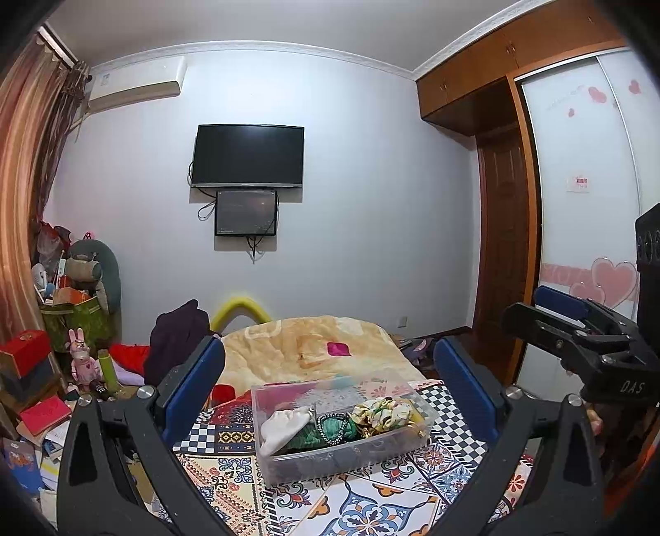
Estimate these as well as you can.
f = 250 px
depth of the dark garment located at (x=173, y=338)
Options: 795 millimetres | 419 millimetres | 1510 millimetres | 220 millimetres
795 millimetres
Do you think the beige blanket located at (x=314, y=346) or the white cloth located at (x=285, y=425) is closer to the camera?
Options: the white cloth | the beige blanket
the white cloth
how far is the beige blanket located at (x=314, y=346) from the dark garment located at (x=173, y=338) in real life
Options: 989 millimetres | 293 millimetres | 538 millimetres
538 millimetres
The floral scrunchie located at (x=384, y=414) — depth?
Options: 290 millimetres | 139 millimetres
290 millimetres
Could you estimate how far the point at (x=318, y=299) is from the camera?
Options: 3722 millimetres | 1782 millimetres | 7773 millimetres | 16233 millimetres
1782 millimetres
